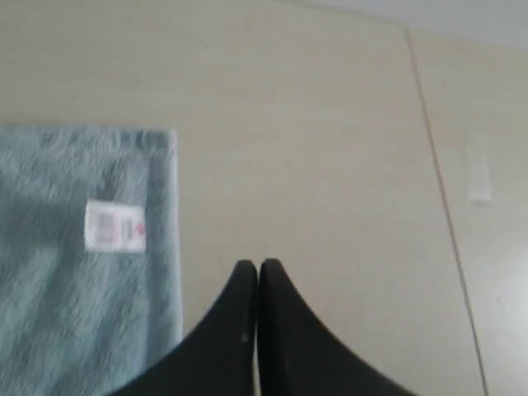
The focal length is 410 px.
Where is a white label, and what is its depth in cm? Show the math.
Pixel: (114, 226)
Endpoints: (114, 250), (115, 203)
Size in pixels = √((115 - 114)² + (250 - 203)²) = 47 px
Real size ≈ 3.3 cm
Depth = focal length · real size / size in pixels = 410 · 3.3 / 47 = 28.8 cm
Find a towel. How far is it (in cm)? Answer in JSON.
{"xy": [91, 317], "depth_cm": 25.6}
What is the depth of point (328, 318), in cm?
31.5
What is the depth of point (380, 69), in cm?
42.3
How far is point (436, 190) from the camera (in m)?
0.396
